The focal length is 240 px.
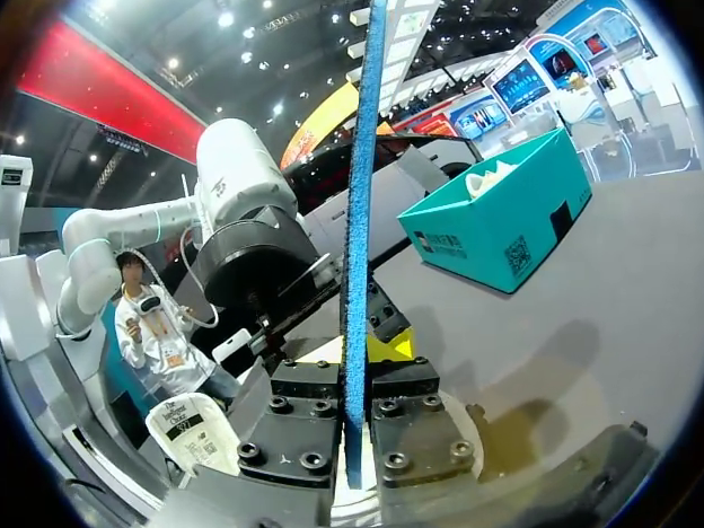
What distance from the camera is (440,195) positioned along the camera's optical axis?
60.3cm

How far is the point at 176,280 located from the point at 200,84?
4.06 meters

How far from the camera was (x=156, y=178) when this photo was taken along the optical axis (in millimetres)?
4201

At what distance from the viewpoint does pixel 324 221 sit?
99.57 inches

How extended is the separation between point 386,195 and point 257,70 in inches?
169.47

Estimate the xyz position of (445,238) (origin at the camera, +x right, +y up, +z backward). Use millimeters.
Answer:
(159, 42, -387)

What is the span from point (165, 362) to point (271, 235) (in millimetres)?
1325

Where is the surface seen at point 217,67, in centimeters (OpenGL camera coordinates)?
(-277.3, 392.3, -300.2)

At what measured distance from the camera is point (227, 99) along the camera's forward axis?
390.5cm

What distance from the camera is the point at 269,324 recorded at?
7.85 inches

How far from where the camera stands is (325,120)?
523.9cm

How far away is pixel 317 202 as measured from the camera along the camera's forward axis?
2626 mm

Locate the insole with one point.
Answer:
[359, 194]

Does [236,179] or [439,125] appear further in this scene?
[439,125]

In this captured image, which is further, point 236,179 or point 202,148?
point 202,148

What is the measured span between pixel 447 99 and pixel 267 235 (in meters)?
7.87

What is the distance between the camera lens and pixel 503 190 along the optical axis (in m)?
0.25

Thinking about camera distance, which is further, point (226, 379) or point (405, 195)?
point (405, 195)
